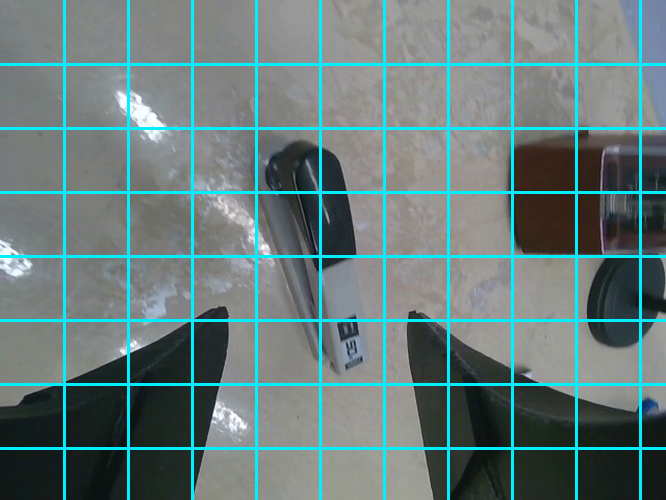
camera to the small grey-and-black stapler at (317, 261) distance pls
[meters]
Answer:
0.215 m
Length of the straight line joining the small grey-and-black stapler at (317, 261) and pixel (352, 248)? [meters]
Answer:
0.021 m
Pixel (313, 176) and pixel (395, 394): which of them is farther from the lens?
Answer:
pixel (395, 394)
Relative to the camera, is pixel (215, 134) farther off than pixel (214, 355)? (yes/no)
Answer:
yes
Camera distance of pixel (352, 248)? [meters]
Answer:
0.222 m
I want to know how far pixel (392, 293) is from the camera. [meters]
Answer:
0.305 m
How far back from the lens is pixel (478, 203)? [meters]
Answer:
0.327 m
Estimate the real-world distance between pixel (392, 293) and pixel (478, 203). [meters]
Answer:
0.103 m
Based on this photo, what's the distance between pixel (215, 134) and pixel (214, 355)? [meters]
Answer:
0.145 m
